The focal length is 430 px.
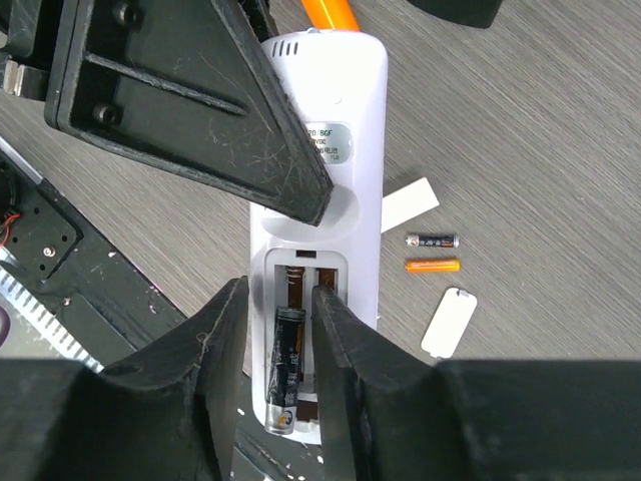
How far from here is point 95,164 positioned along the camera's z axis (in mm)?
402

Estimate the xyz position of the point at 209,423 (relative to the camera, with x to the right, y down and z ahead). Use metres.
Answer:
(-0.020, 0.034, 0.078)

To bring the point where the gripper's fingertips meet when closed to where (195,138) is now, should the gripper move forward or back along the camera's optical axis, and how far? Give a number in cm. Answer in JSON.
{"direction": "back", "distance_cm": 1.9}

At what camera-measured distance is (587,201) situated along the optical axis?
1.188ft

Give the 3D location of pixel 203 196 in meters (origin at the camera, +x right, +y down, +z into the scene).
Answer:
(-0.109, -0.040, 0.394)

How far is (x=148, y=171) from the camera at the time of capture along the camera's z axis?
15.64 inches

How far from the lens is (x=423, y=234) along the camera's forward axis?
376 millimetres

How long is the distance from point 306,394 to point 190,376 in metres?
0.09

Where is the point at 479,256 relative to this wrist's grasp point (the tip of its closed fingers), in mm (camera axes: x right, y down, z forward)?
(148, -4, 227)

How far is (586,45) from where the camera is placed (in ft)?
1.15

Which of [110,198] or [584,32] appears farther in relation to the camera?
[110,198]

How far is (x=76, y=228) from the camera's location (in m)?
0.41

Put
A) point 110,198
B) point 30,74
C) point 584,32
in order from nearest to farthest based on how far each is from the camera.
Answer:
point 30,74
point 584,32
point 110,198

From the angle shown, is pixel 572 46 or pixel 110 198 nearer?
pixel 572 46

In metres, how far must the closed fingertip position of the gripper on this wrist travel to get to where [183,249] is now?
0.28

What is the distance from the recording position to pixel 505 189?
1.205 ft

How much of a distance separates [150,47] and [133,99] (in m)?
0.02

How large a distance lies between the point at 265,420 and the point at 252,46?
119 mm

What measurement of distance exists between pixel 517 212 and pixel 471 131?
0.08m

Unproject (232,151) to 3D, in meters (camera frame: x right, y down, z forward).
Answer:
(-0.027, -0.027, 0.129)

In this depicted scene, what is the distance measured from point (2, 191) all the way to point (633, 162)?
21.51 inches

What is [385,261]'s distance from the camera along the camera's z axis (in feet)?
1.26

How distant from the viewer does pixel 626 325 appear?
37.0 centimetres

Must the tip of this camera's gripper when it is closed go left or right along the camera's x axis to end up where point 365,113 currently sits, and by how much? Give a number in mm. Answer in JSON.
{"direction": "right", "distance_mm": 28}

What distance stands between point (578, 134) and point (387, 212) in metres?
0.16

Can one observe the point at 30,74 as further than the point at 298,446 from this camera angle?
No

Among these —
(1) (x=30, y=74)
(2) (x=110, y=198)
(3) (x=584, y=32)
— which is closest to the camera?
(1) (x=30, y=74)
